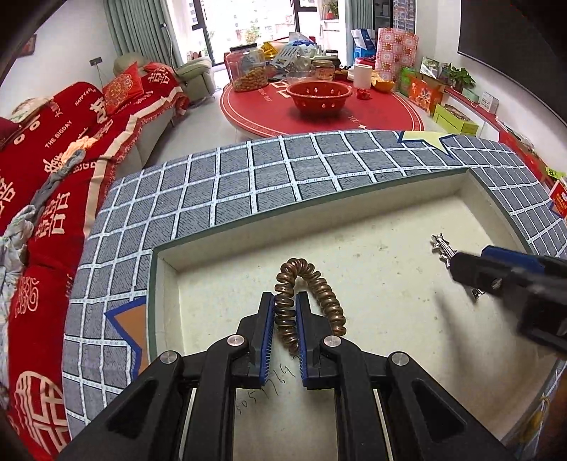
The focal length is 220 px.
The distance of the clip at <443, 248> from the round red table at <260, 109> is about 0.647 m.
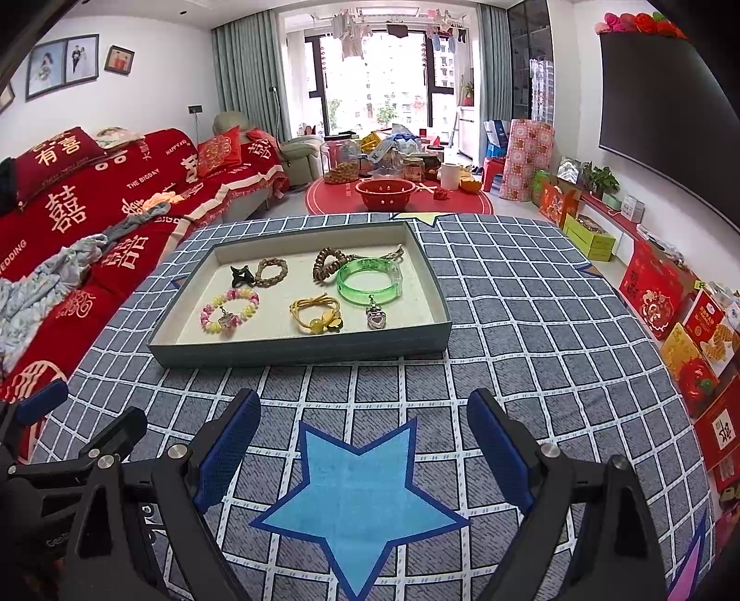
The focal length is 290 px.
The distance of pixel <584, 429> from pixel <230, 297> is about 0.389 m.
